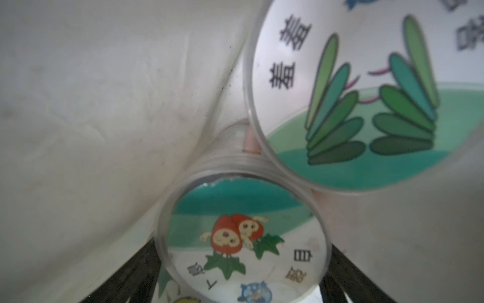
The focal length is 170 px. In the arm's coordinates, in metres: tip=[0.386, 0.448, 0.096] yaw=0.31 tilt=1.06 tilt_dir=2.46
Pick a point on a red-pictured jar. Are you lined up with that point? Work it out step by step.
Red-pictured jar: pixel (243, 236)
Going straight down, the gripper lands at: (240, 247)
Offset right in the picture ≈ 0.019 m
Offset up in the picture ≈ 0.007 m
Picture right, in the arm's axes = (cos(yaw), sin(yaw)) = (cos(0.31), sin(0.31)) = (0.952, 0.305)
Picture up, in the arm's axes = (-sin(yaw), cos(yaw)) = (-0.305, 0.952)
Move = offset right × picture right + offset up × picture up = 0.019 × (0.952, 0.305) + 0.007 × (-0.305, 0.952) = (0.016, 0.012) m
Goal = tip + move = (0.386, 0.448) + (0.016, 0.012) = (0.402, 0.460) m
Length of the move = √(0.016² + 0.012²) = 0.02000 m
Lined up (within 0.02 m)? 0.02000 ≥ 0.02, so no
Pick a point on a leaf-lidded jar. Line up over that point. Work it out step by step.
Leaf-lidded jar: pixel (367, 91)
Going straight down, the gripper lands at: (240, 247)
Offset right in the picture ≈ 0.073 m
Offset up in the picture ≈ 0.050 m
Picture right, in the arm's axes = (cos(yaw), sin(yaw)) = (cos(0.31), sin(0.31)) = (0.952, 0.305)
Picture up, in the arm's axes = (-sin(yaw), cos(yaw)) = (-0.305, 0.952)
Move = offset right × picture right + offset up × picture up = 0.073 × (0.952, 0.305) + 0.050 × (-0.305, 0.952) = (0.054, 0.070) m
Goal = tip + move = (0.386, 0.448) + (0.054, 0.070) = (0.440, 0.518) m
Length of the move = √(0.054² + 0.070²) = 0.088 m
Lined up to begin with (within 0.02 m)? 0.088 ≥ 0.02, so no
